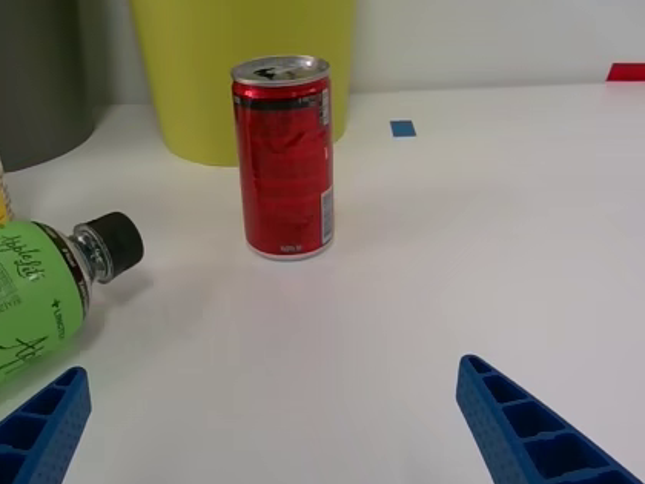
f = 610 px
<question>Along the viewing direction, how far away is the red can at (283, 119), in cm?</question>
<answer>around 30 cm</answer>
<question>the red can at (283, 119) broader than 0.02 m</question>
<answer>yep</answer>
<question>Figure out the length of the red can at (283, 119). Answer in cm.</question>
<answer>around 11 cm</answer>
